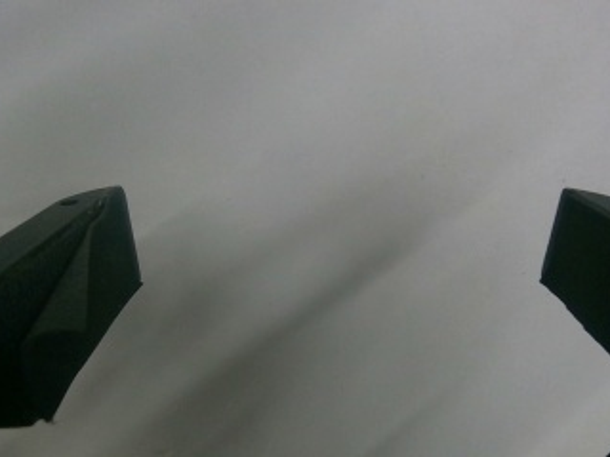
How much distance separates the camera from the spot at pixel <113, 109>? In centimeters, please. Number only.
10.5
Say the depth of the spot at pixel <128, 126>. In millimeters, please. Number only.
106
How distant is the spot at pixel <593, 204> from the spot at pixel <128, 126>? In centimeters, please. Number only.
10.8
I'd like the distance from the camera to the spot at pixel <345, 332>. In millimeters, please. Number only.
124
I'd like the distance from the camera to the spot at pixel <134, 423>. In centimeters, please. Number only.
11.4
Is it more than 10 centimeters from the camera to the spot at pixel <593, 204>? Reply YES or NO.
NO
